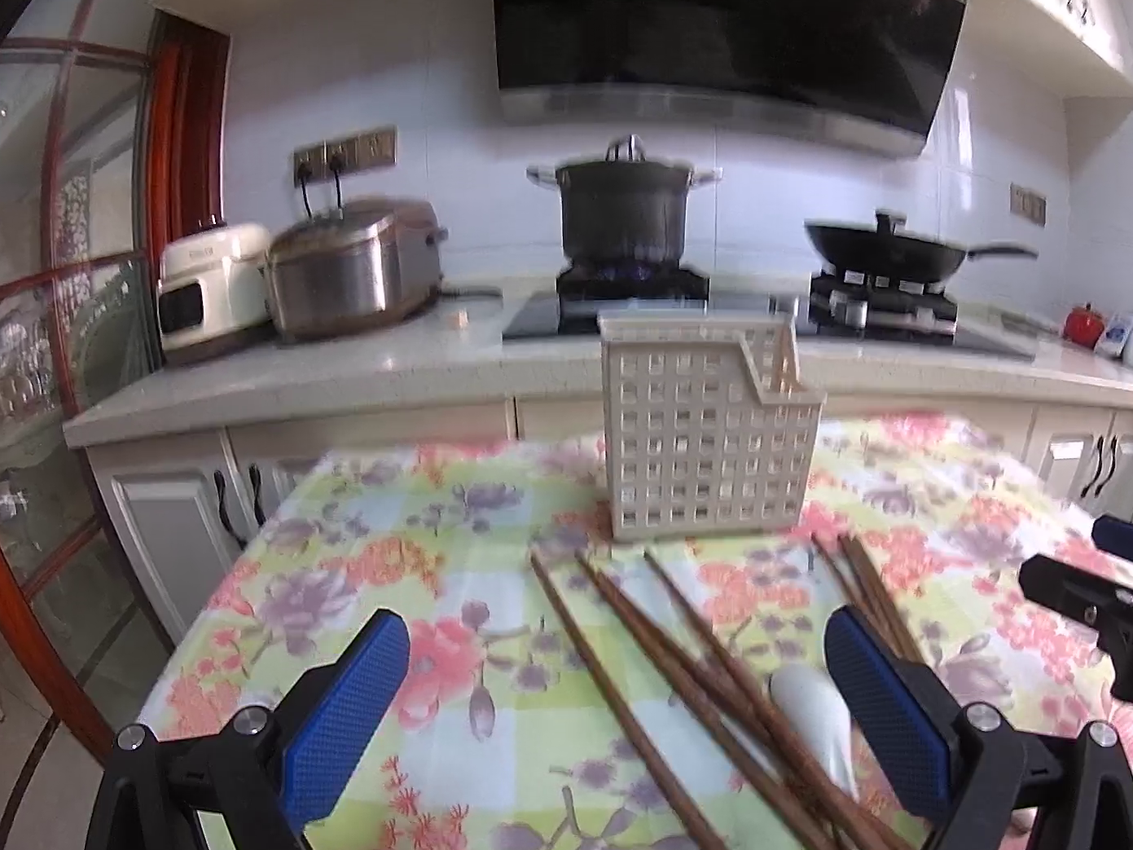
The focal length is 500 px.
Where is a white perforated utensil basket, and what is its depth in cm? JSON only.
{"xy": [712, 420], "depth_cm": 31.9}
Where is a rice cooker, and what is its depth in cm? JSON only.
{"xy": [210, 273], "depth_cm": 57.5}
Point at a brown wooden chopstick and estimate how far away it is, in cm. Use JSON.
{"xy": [699, 828], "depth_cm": 16.6}
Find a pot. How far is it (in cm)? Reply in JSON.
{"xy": [626, 203], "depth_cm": 61.8}
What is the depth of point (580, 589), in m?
0.31
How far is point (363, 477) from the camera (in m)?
0.45
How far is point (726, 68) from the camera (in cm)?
69.7
